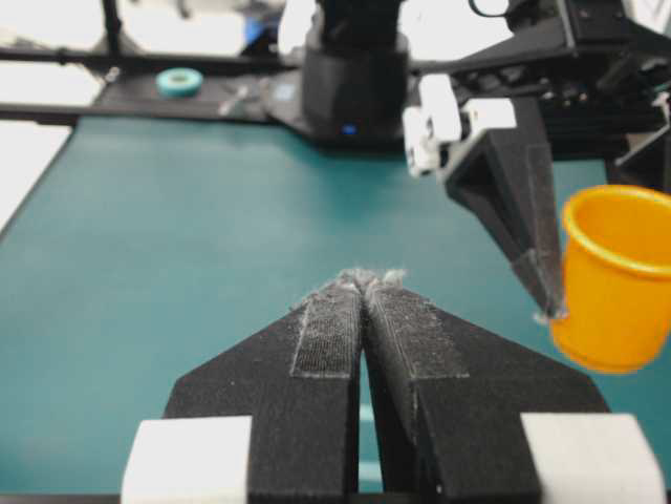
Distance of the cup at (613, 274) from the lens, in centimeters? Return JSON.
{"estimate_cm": 24.8}

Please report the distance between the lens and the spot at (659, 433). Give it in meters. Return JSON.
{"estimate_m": 0.446}

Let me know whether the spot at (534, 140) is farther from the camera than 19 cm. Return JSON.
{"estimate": true}

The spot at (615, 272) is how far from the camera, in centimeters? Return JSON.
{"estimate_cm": 24.8}

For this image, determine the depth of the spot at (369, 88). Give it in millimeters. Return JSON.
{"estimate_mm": 705}

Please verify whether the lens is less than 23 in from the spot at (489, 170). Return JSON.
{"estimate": true}

